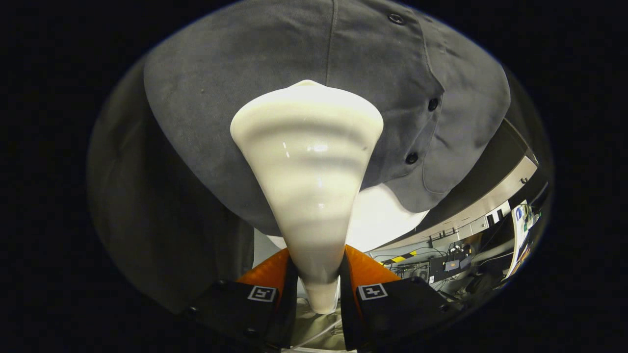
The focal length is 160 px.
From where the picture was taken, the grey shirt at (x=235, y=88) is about 0.08 m away.
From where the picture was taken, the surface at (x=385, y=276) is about 0.08 m away.
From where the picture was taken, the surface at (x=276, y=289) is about 0.07 m away.
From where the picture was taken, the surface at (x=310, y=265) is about 0.10 m away.
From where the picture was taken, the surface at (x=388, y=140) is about 0.13 m away.
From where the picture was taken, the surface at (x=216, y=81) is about 0.07 m away.
